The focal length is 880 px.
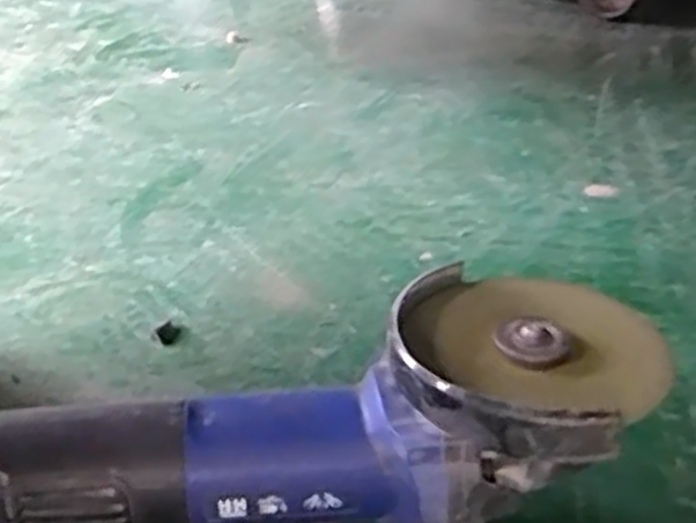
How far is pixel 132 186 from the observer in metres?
0.721

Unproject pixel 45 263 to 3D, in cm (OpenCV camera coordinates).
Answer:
(-21.8, 0.1, 61.3)

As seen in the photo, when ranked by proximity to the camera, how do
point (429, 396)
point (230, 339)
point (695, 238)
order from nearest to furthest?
point (429, 396)
point (230, 339)
point (695, 238)

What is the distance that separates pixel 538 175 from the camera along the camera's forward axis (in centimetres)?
75.2

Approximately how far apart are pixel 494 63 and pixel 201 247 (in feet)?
1.688

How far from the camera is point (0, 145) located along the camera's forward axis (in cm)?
80.6

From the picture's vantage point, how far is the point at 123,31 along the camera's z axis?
1.156 metres

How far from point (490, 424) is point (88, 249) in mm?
389

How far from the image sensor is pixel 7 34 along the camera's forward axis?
1.133m

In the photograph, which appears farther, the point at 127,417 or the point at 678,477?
the point at 678,477

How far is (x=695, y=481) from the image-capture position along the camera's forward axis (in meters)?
0.449

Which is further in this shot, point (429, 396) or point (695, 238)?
point (695, 238)

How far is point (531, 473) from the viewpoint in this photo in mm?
376

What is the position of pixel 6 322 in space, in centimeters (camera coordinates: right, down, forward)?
(-22.1, 4.0, 54.8)

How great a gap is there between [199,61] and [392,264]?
1.745ft

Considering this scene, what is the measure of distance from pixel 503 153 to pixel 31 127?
0.452 metres

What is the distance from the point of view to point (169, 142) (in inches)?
31.66

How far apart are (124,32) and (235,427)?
89.5 cm

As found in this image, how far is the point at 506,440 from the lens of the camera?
331mm

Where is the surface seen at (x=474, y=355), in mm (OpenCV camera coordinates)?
(50, 38, 376)

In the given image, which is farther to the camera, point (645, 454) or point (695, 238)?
point (695, 238)

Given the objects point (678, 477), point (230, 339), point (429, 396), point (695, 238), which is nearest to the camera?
point (429, 396)

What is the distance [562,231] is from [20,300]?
15.26 inches
